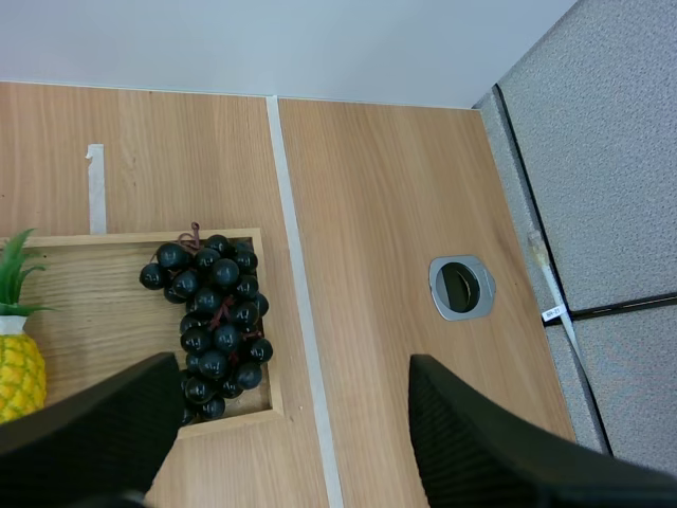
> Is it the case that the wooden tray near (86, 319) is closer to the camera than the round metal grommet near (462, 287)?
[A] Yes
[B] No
A
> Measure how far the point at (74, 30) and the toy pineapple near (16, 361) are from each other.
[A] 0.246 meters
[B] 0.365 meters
A
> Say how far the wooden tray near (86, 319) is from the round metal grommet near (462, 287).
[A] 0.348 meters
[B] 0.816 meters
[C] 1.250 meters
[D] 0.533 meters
A
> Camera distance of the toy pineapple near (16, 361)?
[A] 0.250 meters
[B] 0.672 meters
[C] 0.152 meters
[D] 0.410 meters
A
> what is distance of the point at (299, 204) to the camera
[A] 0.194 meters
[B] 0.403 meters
B
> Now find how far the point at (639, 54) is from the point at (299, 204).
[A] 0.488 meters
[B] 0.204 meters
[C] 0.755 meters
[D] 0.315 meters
D
